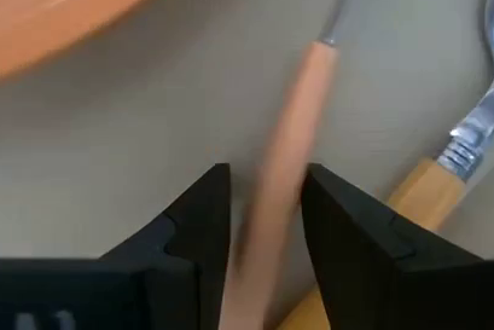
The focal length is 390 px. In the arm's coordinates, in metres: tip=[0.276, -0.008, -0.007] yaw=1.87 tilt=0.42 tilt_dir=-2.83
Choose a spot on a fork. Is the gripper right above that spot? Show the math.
Fork: pixel (303, 102)
Going straight down, the gripper lands at: (265, 182)
Error right in the image ≈ 0.010 m
Error up in the image ≈ 0.022 m
Image right, in the arm's axes = (cos(yaw), sin(yaw)) = (cos(1.87), sin(1.87)) = (-0.295, 0.956)
Image up, in the arm's axes = (-sin(yaw), cos(yaw)) = (-0.956, -0.295)
Move = error right × image right + error up × image up = 0.010 × (-0.295, 0.956) + 0.022 × (-0.956, -0.295) = (-0.024, 0.003) m
Goal = tip + move = (0.276, -0.008) + (-0.024, 0.003) = (0.252, -0.005) m
Length of the move = √((-0.024)² + 0.003²) = 0.024 m
Lined up (within 0.02 m)? 0.024 ≥ 0.02, so no
